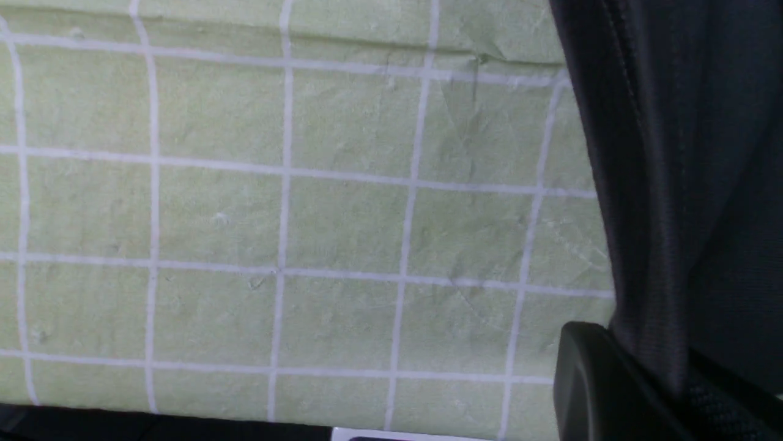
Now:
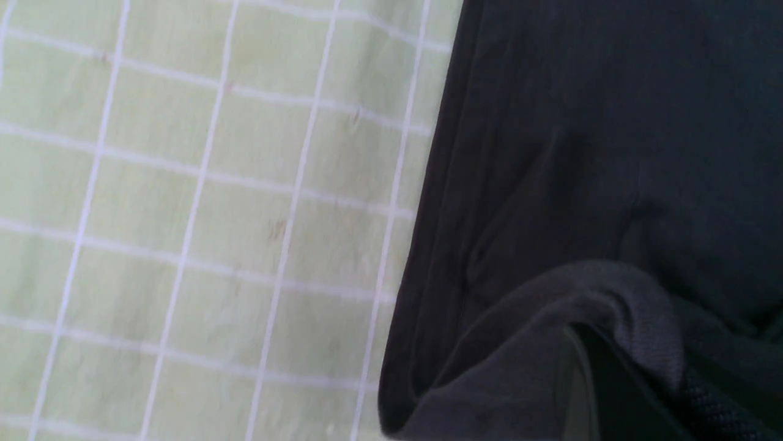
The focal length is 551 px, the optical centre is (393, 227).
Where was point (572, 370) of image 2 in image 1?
on the gripper
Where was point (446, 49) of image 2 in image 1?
out of view
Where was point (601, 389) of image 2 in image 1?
on the gripper
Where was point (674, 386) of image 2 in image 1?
on the gripper
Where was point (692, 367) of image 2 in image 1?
on the gripper
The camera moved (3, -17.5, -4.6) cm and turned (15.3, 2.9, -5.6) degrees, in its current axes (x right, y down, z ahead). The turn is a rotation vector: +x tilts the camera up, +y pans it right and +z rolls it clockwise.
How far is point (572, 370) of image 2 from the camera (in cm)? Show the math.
In image 1: it moves with the camera, so can't triangulate
Estimated depth ~ 10.4 cm
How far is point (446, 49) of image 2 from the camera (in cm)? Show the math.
In image 1: out of view, so can't triangulate
Estimated depth ~ 27.0 cm
